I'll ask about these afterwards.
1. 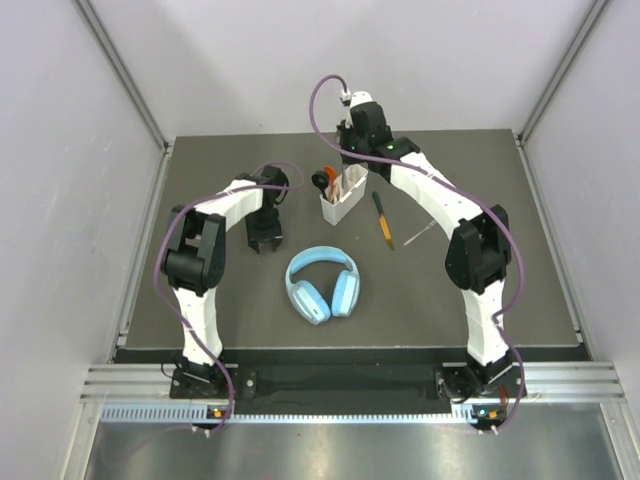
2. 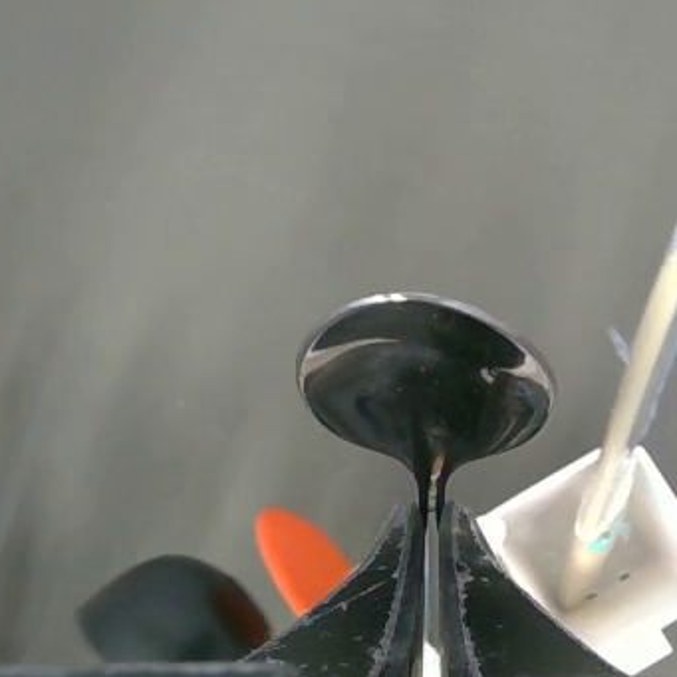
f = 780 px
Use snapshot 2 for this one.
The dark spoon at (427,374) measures four centimetres across.
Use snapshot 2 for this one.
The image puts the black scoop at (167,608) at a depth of eighteen centimetres.
